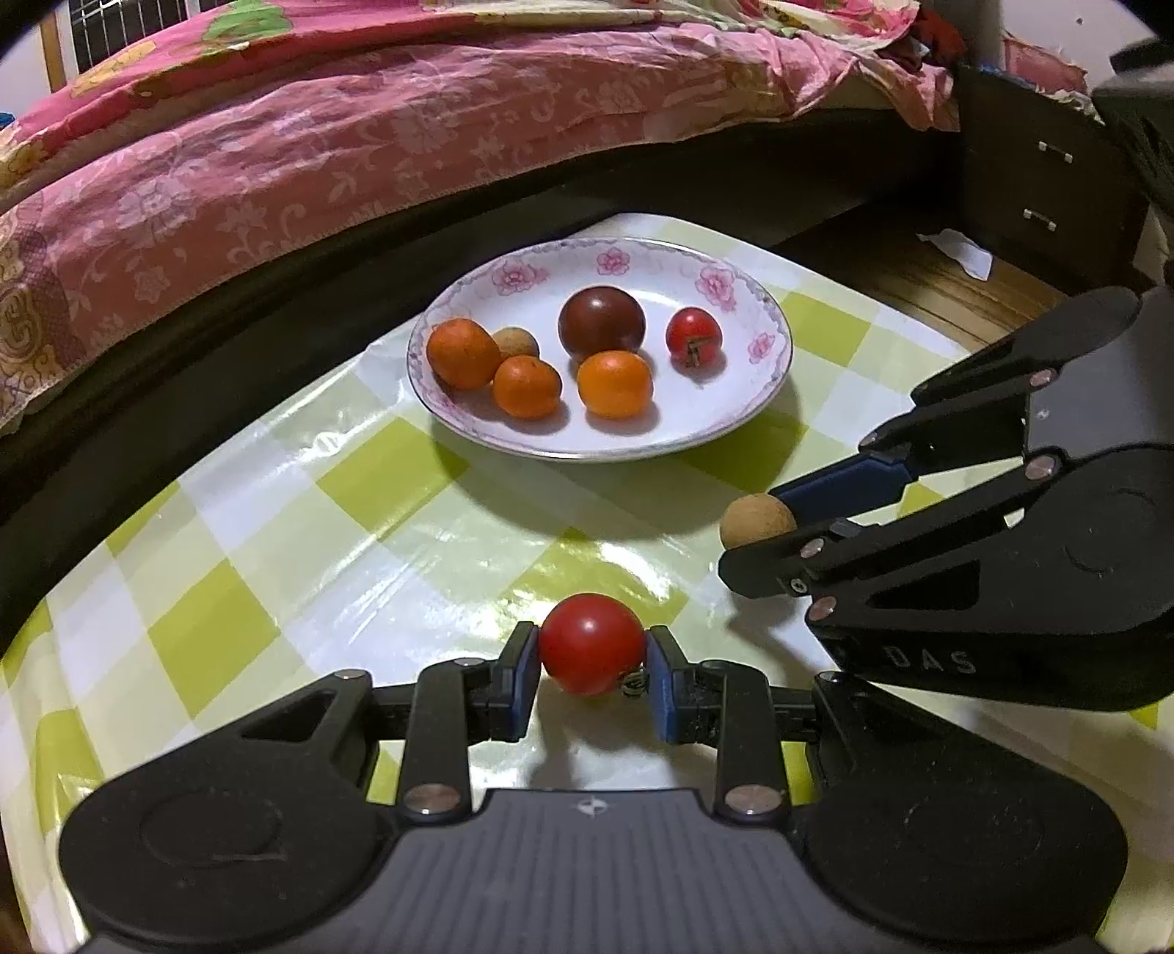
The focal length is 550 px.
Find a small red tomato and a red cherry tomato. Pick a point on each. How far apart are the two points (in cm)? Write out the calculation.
Small red tomato: pixel (692, 335), depth ≈ 24.7 cm
Red cherry tomato: pixel (591, 644), depth ≈ 13.6 cm
Offset across the image ≈ 12.6 cm
Depth offset = 24.7 - 13.6 = 11.1 cm
Distance = √(offset across the image² + depth offset²) = √(12.6² + 11.1²) = 16.8 cm
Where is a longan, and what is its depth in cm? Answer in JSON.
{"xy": [756, 519], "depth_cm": 16.6}
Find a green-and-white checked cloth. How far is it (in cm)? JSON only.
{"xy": [221, 514], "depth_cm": 22.1}
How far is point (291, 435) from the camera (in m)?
0.249
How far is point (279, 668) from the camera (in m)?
0.177
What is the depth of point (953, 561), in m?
0.083
